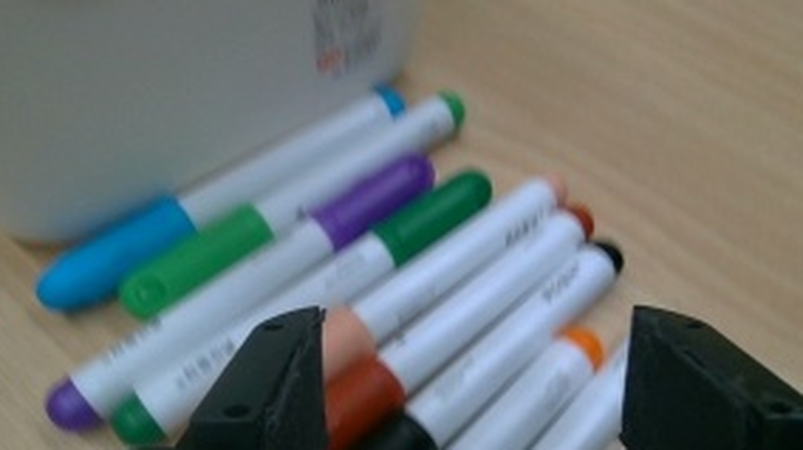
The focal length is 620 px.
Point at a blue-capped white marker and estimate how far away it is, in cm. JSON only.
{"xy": [86, 273], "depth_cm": 17.5}
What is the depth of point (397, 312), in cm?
17.8
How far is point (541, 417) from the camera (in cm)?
16.6
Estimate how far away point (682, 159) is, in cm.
23.6
